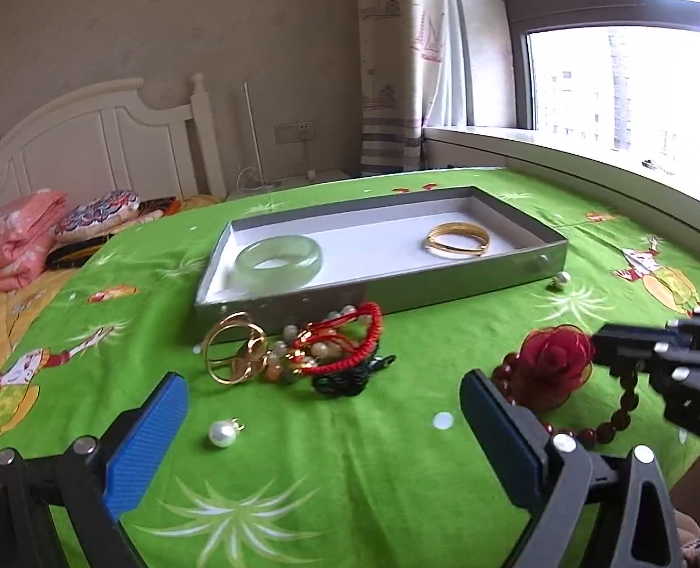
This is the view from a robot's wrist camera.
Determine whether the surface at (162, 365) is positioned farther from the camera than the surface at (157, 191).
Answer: no
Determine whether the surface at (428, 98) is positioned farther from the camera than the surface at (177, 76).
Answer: no
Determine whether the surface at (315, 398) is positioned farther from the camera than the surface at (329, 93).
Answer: no
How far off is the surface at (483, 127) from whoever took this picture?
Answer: 103.0 cm
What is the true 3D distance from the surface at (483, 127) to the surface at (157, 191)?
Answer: 138.2 cm
